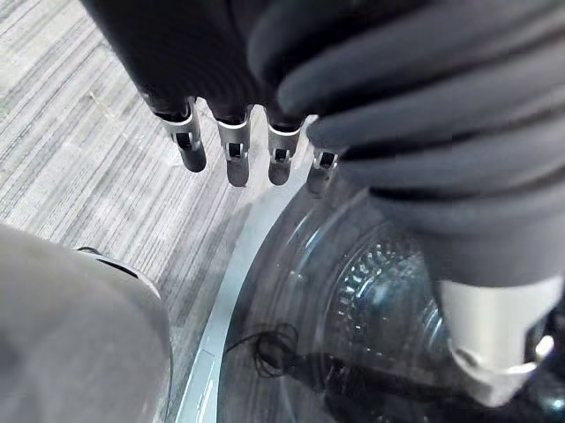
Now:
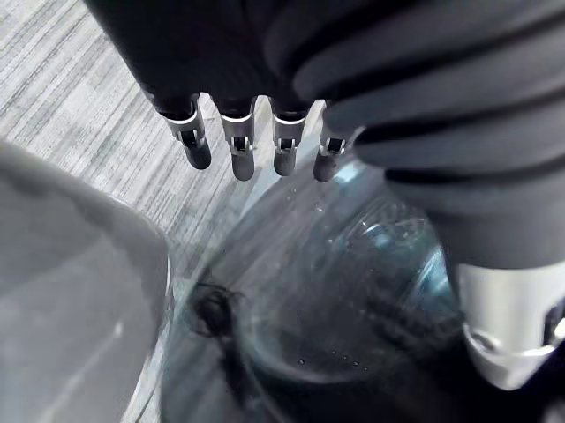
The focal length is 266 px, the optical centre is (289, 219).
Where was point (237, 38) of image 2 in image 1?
on the gripper
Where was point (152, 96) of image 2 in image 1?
on the gripper
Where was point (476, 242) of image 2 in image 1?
on the gripper
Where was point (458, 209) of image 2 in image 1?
on the gripper
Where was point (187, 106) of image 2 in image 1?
on the gripper
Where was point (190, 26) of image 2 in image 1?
on the gripper
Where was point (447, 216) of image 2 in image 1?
on the gripper
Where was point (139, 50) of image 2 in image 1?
on the gripper
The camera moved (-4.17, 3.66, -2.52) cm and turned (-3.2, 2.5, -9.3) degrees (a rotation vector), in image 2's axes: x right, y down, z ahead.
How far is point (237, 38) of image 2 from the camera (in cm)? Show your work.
Match in image 1: it moves with the camera, so can't triangulate
Depth by eye ≈ 6.6 cm
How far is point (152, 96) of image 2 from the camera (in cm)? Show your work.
Match in image 1: it moves with the camera, so can't triangulate
Depth by eye ≈ 9.8 cm
